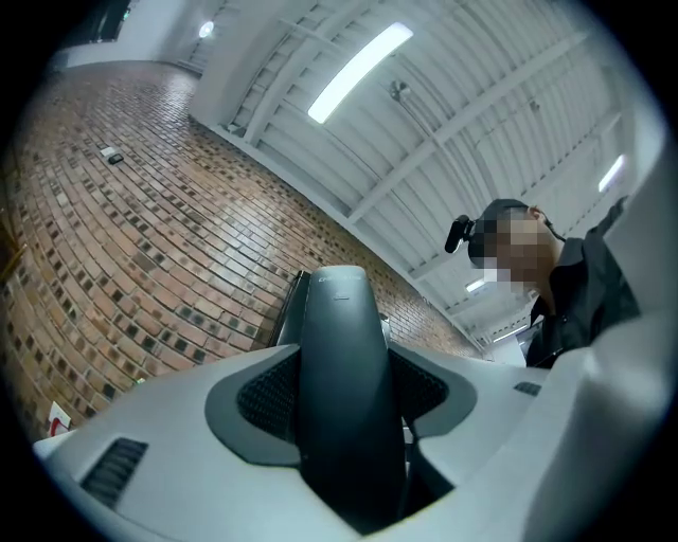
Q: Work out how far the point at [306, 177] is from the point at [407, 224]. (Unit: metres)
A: 1.496 metres.
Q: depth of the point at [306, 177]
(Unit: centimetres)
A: 183.0 centimetres.
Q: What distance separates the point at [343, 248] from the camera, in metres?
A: 1.528 metres.
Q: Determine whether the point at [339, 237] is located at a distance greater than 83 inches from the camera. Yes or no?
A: No.
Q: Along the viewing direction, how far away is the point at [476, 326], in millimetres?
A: 3331 millimetres.
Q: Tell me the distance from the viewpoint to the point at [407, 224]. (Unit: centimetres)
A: 212.9 centimetres.
